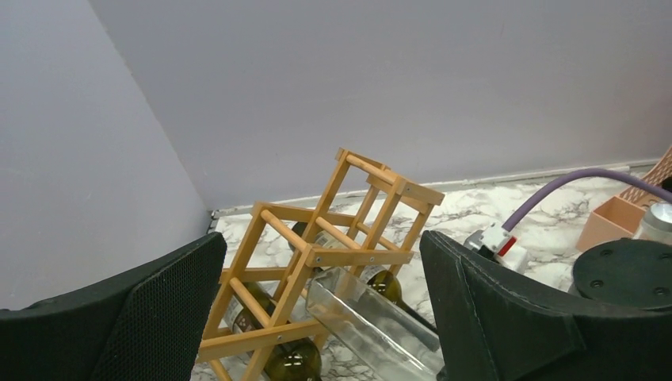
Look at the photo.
Question: Bucketing x into two bins where bin 0 is the right half, which does the small bottle located at (654, 230) fall in, column 1 or column 0?
Answer: column 0

Question: On a round trip from its current spot to the small bottle located at (654, 230) and back, does the gripper's outbound leg head left in the camera view?
Answer: no

Question: If the left and right halves of the photo were swapped, would the part of the rack located at (223, 344) end up in the left half?
Answer: no

